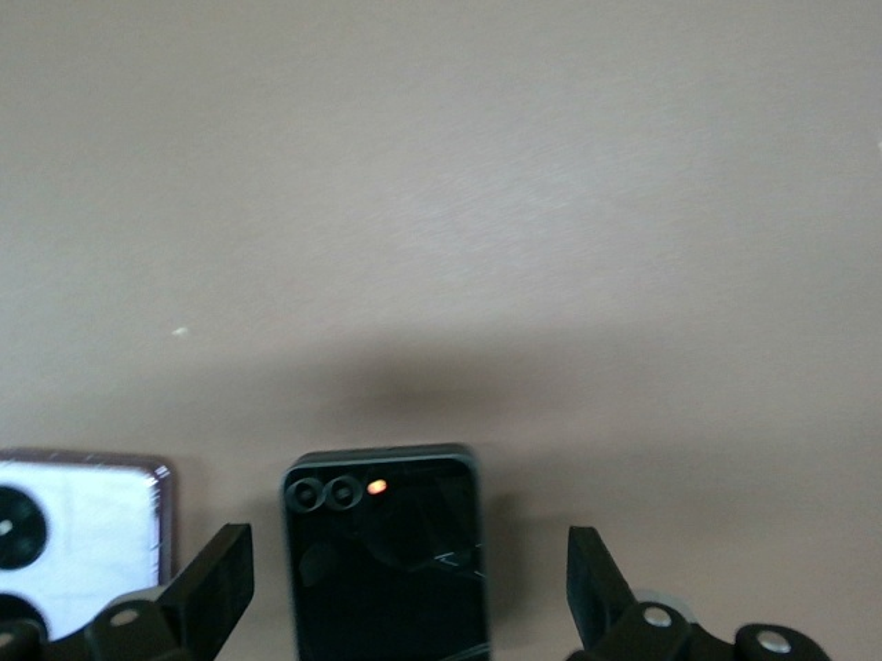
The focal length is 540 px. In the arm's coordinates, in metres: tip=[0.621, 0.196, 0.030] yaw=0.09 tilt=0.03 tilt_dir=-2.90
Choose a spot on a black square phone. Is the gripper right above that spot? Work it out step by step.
Black square phone: at (389, 551)
Where the gripper would land: (418, 506)
Offset right in the image ≈ -0.010 m
Offset up in the image ≈ -0.016 m
Image right, in the arm's axes = (cos(yaw), sin(yaw)) = (cos(0.09), sin(0.09)) = (0.996, 0.090)
Image up, in the arm's axes = (-sin(yaw), cos(yaw)) = (-0.090, 0.996)
Move = offset right × image right + offset up × image up = -0.010 × (0.996, 0.090) + (-0.016) × (-0.090, 0.996) = (-0.009, -0.017) m
New position = tip + move = (0.621, 0.196) + (-0.009, -0.017) = (0.612, 0.179) m
Distance to move = √((-0.009)² + (-0.017)²) = 0.019 m
Lined up (within 0.02 m)? 0.019 < 0.02, so yes
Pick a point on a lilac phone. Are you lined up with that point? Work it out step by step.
Lilac phone: at (75, 530)
Where the gripper would land: (418, 506)
Offset right in the image ≈ -0.125 m
Offset up in the image ≈ -0.008 m
Image right, in the arm's axes = (cos(yaw), sin(yaw)) = (cos(0.09), sin(0.09)) = (0.996, 0.090)
Image up, in the arm's axes = (-sin(yaw), cos(yaw)) = (-0.090, 0.996)
Move = offset right × image right + offset up × image up = -0.125 × (0.996, 0.090) + (-0.008) × (-0.090, 0.996) = (-0.124, -0.019) m
New position = tip + move = (0.621, 0.196) + (-0.124, -0.019) = (0.497, 0.177) m
Distance to move = √((-0.124)² + (-0.019)²) = 0.125 m
Lined up (within 0.02 m)? 0.125 ≥ 0.02, so no
